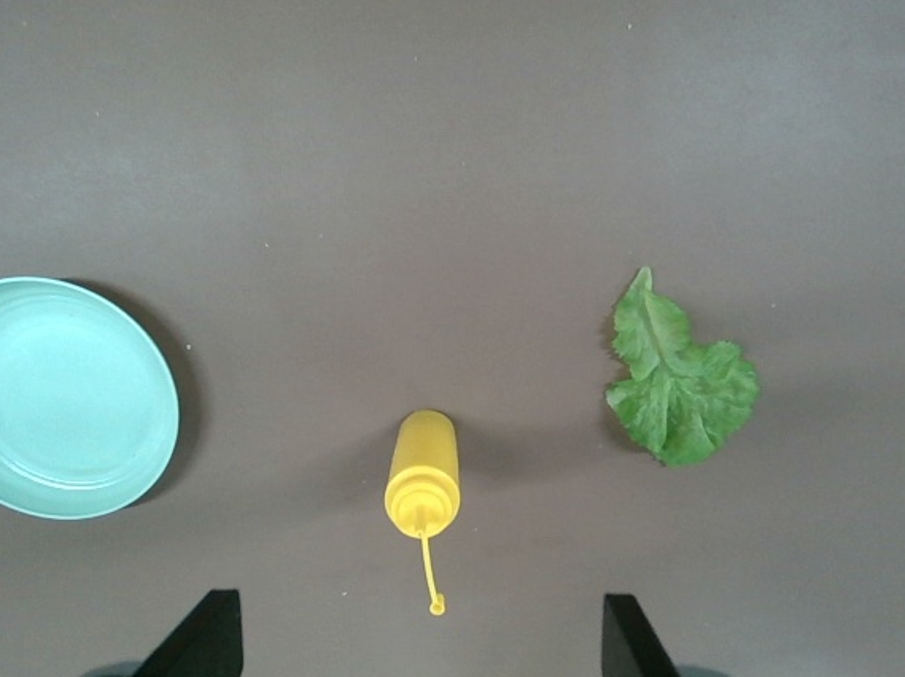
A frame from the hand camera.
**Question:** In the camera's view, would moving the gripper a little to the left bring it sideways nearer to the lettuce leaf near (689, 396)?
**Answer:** no

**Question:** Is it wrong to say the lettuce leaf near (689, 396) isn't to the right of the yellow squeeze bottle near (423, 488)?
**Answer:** yes

